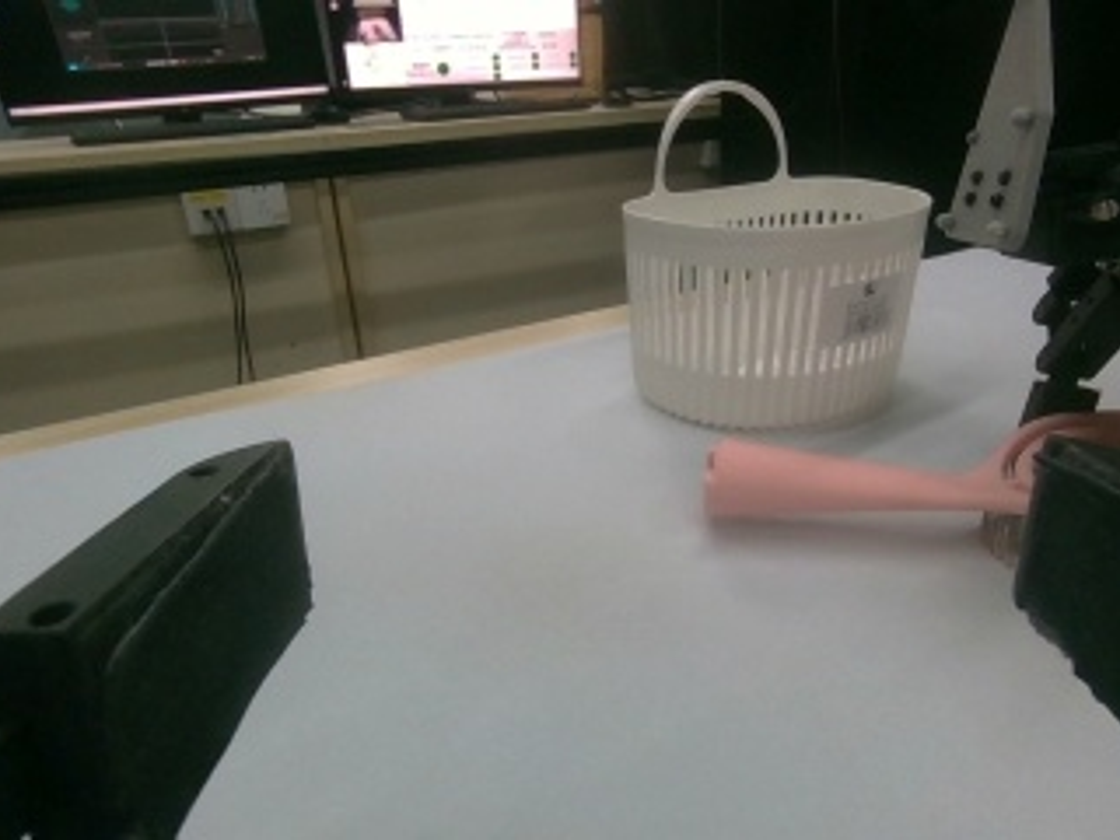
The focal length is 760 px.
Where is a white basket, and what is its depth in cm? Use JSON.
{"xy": [771, 264], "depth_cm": 32.9}
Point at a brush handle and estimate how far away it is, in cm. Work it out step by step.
Position in the image: (768, 481)
Edge pixels: (705, 479), (999, 479)
Size in pixels = 999 - 705 = 294 px
Physical size: about 10.4 cm
Distance = focal length * physical size / size in pixels = 760 * 10.4 / 294 = 26.9 cm
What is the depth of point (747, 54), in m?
1.36
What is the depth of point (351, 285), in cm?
149.0
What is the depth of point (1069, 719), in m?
0.21
